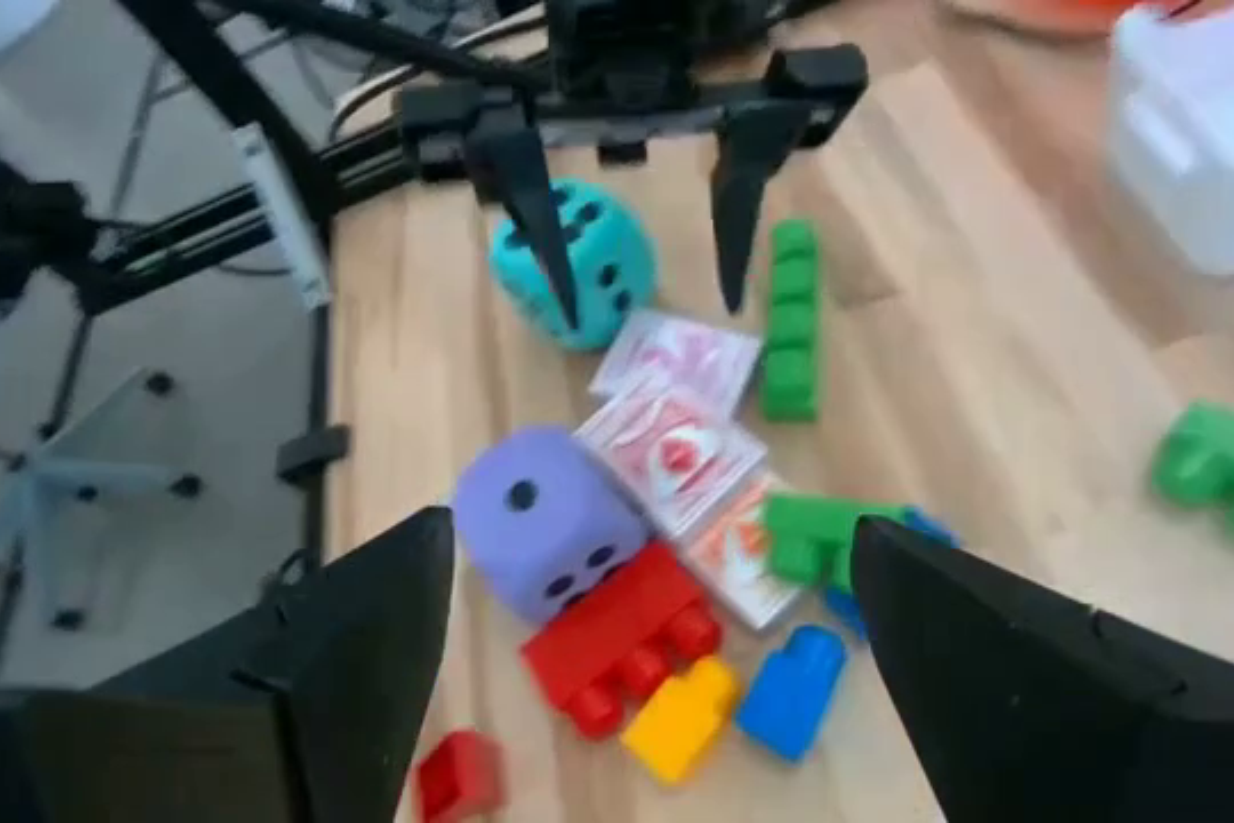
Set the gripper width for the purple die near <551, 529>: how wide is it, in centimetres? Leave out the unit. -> 7.6
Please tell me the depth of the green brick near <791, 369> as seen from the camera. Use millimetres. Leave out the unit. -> 411
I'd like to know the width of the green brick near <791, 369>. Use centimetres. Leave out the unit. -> 3.1
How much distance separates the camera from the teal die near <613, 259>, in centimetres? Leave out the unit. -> 45.7
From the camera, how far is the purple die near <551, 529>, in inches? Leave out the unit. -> 14.2
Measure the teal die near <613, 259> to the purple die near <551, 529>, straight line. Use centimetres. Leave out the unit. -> 18.1
